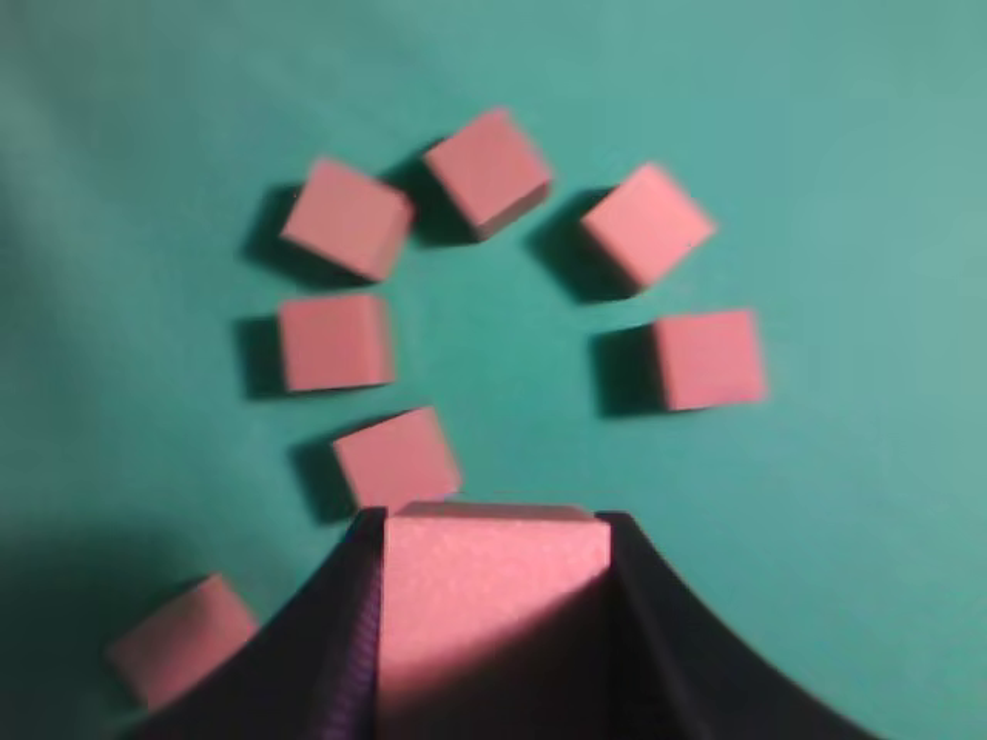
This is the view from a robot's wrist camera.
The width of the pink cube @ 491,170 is 32 millimetres.
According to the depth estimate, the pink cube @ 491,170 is 250 millimetres from the camera.
